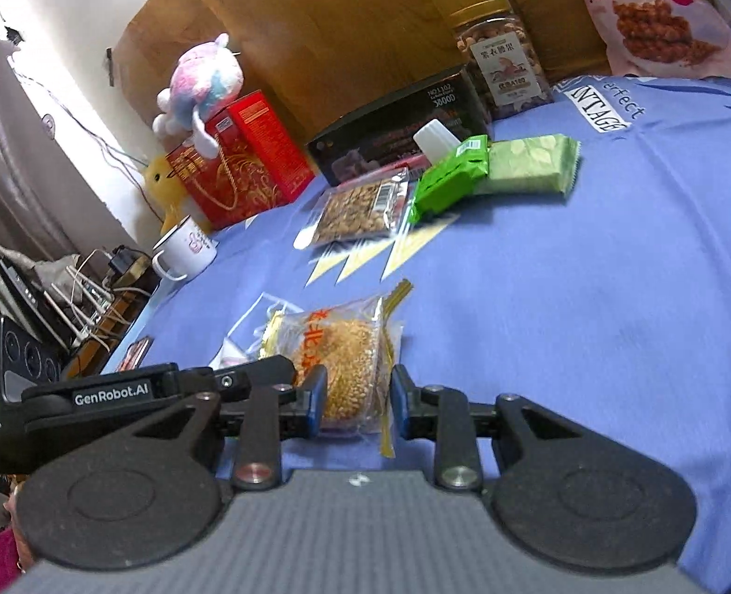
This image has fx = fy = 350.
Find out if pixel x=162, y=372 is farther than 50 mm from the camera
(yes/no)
Yes
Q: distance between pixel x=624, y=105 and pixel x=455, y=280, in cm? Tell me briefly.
The segment joining pixel x=624, y=105 and pixel x=455, y=280 has a length of 26.4 cm.
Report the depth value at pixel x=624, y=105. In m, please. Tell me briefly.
Pixel x=624, y=105 appears at a camera distance of 0.226 m.
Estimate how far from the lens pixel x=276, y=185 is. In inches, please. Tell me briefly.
Pixel x=276, y=185 is at a depth of 20.8 in.
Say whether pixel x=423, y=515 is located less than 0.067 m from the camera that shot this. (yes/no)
Yes
